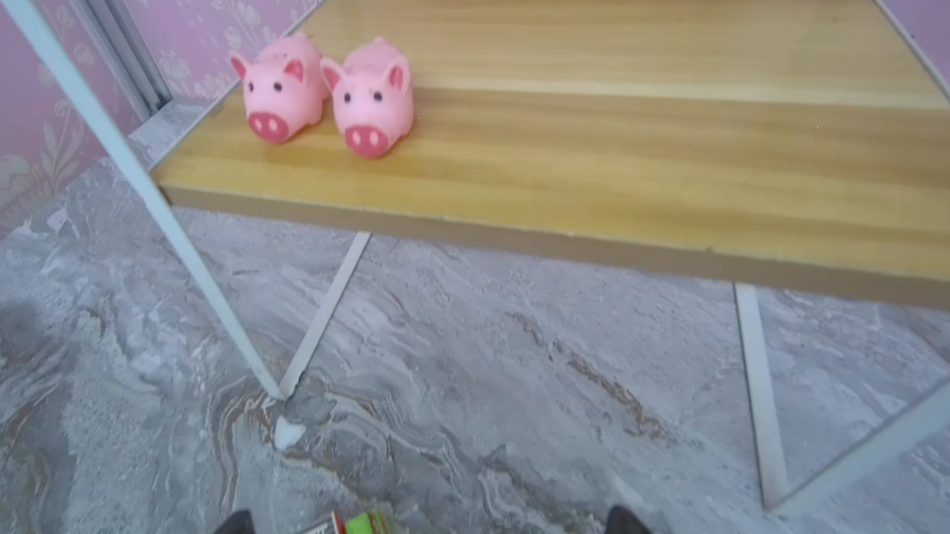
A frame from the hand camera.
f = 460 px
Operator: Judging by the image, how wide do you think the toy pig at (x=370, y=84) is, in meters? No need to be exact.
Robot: 0.03 meters
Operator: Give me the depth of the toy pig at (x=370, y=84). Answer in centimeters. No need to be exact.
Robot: 16 centimeters
